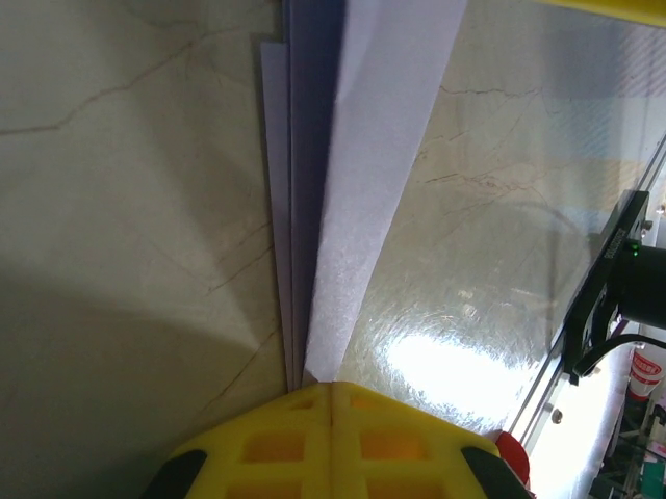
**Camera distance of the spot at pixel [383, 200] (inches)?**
The spot at pixel [383, 200] sits about 3.6 inches away.

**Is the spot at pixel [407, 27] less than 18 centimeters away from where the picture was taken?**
yes

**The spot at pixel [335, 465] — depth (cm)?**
It's 5.9 centimeters away.

